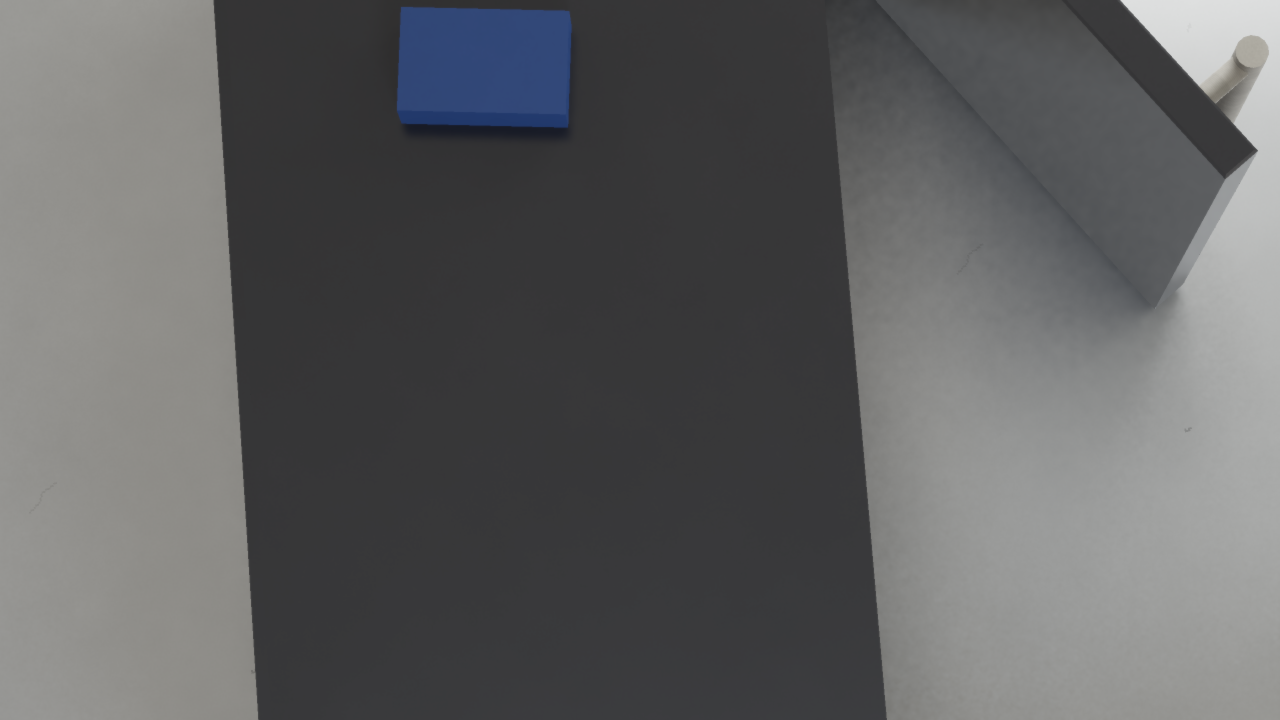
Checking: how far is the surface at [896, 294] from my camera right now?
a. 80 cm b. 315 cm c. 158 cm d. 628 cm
c
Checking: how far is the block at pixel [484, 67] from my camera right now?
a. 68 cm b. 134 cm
b
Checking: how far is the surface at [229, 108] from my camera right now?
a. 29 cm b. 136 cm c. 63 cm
b
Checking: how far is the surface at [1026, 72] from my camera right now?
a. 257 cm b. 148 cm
b
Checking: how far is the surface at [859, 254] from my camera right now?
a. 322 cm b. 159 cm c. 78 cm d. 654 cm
b
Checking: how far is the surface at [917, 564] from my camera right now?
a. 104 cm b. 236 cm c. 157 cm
c
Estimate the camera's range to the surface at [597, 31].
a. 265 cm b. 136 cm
b
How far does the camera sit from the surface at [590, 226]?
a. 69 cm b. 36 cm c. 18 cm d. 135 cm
d
